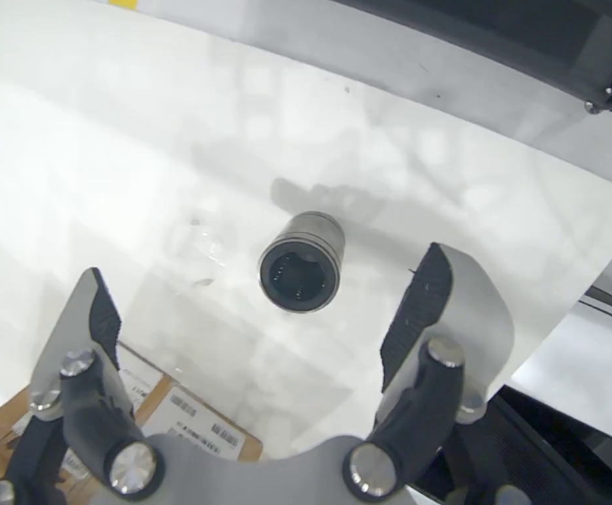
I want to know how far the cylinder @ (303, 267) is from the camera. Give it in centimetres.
Somewhere near 20.7 centimetres.

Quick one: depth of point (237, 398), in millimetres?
345 millimetres or so.

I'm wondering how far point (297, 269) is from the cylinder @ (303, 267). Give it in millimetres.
Roughly 4 millimetres in a straight line.

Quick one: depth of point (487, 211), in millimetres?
The depth is 230 millimetres.

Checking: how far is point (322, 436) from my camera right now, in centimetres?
About 33.9 centimetres from the camera.

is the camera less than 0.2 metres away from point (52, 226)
no

